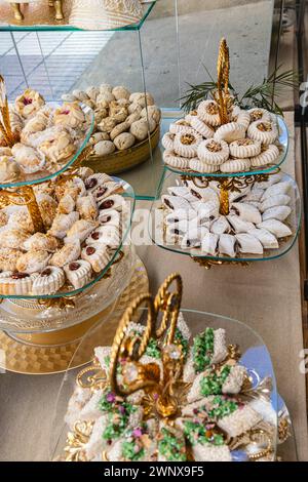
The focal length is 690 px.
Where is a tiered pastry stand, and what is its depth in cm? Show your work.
Position in the image: (196, 324)
Edge pixels: (63, 379), (274, 384)
Span in the image = sqrt((274 - 63)**2 + (384 - 379)**2) = 211 px
True span ~ 29.9 cm
Distance from the camera = focal length * true span / span in the image = 690 * 29.9 / 211 = 97.8 cm
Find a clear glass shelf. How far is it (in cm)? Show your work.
Position in the image: (195, 325)
Edge pixels: (60, 391), (269, 354)
Span in the image = sqrt((269 - 60)**2 + (391 - 354)**2) = 212 px
True span ~ 31.0 cm
Distance from the camera = focal length * true span / span in the image = 690 * 31.0 / 212 = 100.9 cm
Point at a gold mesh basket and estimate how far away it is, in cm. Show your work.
Position in the image: (124, 156)
Edge pixels: (93, 169), (158, 142)
Span in the image = sqrt((158 - 93)**2 + (169 - 142)**2) = 70 px
True span ~ 15.4 cm
Distance from the camera = focal length * true span / span in the image = 690 * 15.4 / 70 = 151.8 cm
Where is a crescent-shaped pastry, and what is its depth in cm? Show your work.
Position in the image: (33, 262)
Edge pixels: (16, 267), (49, 255)
Span in the image = sqrt((49 - 16)**2 + (267 - 255)**2) = 35 px
True span ~ 5.2 cm
Distance from the camera = focal length * true span / span in the image = 690 * 5.2 / 35 = 102.5 cm
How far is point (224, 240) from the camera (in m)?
1.152
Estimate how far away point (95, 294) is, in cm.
119.0
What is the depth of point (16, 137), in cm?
104.6
